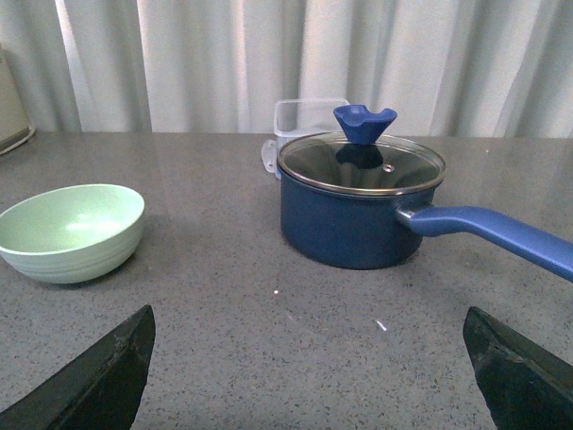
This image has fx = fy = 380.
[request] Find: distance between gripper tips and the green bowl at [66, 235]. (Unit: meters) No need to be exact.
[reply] 0.38
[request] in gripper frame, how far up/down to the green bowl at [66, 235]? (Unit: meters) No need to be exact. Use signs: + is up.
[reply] -0.14
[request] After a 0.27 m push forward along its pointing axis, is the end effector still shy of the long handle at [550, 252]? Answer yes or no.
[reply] No
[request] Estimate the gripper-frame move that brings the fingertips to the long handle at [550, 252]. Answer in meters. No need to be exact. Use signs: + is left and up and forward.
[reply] [-0.17, -0.06, 0.12]
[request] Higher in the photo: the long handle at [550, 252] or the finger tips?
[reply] The long handle at [550, 252]
